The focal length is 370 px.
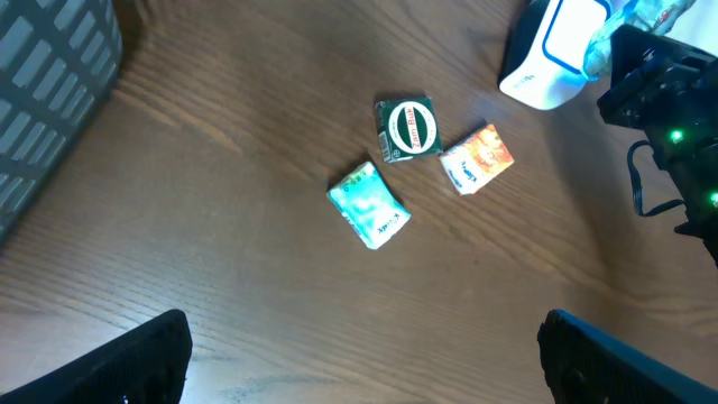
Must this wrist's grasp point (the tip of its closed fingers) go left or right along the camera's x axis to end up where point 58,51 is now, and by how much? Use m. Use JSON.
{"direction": "left", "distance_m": 0.170}

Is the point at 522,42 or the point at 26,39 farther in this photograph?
the point at 522,42

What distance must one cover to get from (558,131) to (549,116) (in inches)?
0.99

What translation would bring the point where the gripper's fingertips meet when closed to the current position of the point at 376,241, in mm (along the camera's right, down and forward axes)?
(16, 5, 271)

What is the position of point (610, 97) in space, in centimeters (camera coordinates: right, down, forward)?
(22.1, -9.4, 32.1)

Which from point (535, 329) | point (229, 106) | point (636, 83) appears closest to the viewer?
point (636, 83)

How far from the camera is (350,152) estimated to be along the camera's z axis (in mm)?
394

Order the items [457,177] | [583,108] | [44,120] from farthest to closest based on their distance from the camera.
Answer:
[583,108]
[457,177]
[44,120]

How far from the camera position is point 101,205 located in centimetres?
31.4

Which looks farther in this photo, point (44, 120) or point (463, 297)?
point (463, 297)

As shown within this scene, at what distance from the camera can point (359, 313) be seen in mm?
382

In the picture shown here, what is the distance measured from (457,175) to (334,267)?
17.0cm

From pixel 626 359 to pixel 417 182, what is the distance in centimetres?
35.5

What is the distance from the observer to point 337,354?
37.1cm

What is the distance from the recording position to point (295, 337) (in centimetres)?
35.9

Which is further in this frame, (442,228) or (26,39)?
(442,228)

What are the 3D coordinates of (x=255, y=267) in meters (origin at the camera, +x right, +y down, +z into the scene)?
(-0.103, 0.062, 0.352)

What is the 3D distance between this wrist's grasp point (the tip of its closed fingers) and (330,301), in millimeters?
287

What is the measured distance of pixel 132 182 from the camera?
12.76 inches

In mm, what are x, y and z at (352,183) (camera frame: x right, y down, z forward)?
(-9, -19, 359)

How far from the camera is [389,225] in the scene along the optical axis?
1.212 feet

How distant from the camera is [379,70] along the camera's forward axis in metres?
0.414

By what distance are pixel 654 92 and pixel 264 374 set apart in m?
0.424

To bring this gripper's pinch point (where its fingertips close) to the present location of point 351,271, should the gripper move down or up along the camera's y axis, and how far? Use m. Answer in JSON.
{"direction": "down", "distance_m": 0.038}

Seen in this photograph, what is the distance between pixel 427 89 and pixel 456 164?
0.323ft

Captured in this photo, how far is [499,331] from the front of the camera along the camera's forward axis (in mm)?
437

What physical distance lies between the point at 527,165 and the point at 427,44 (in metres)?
0.201
